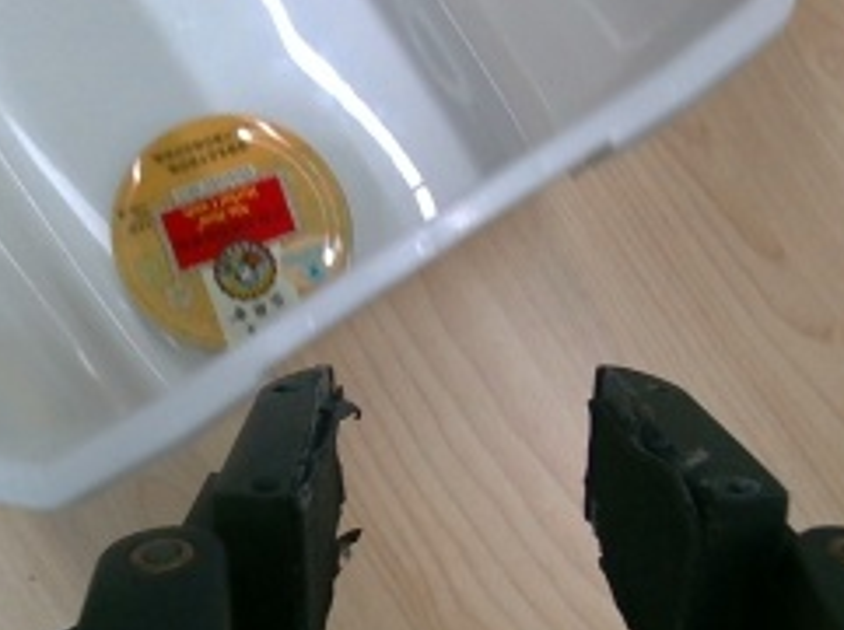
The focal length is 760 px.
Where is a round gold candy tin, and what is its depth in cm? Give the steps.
Position in the image: (229, 208)
Opposite edges: (131, 287), (319, 157)
Span in pixels = sqrt((319 - 131)**2 + (287 - 157)**2) = 229 px
True span ~ 7.1 cm
Depth = focal length * true span / span in pixels = 760 * 7.1 / 229 = 23.6 cm
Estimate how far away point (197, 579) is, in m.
0.066
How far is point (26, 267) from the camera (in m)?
0.243
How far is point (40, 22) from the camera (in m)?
0.243
